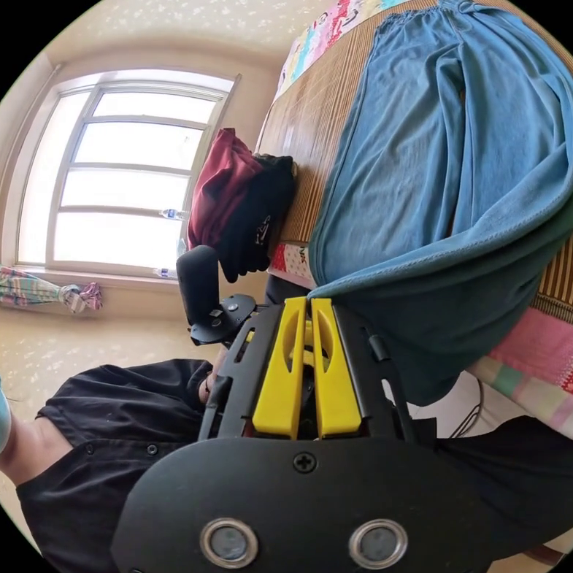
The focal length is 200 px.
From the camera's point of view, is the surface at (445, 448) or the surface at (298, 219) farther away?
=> The surface at (298, 219)
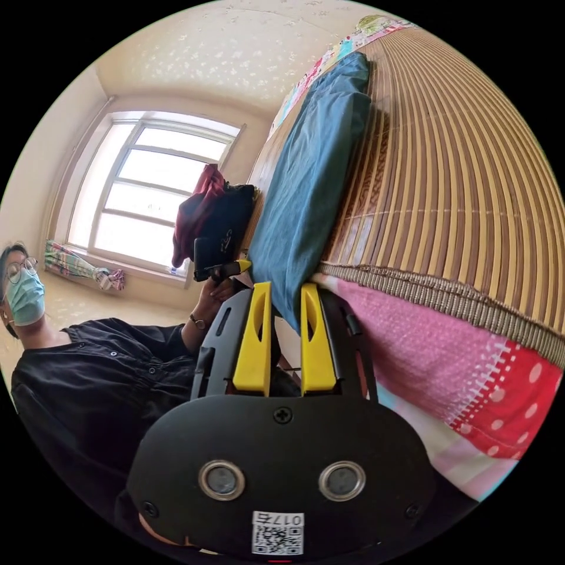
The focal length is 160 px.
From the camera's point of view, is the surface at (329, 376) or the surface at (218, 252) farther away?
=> The surface at (218, 252)
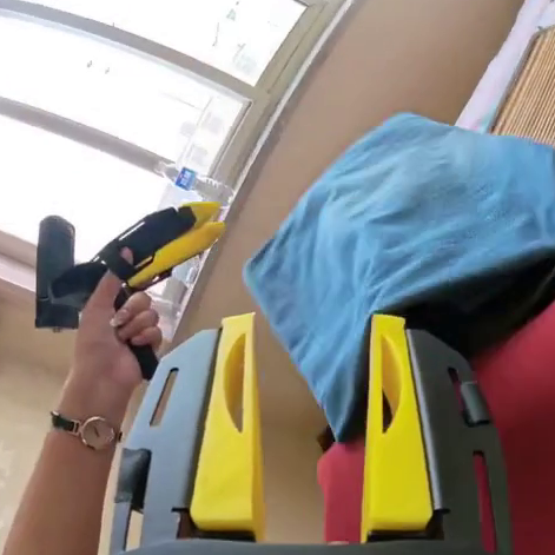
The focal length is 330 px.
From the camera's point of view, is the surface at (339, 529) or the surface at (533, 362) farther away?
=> The surface at (339, 529)
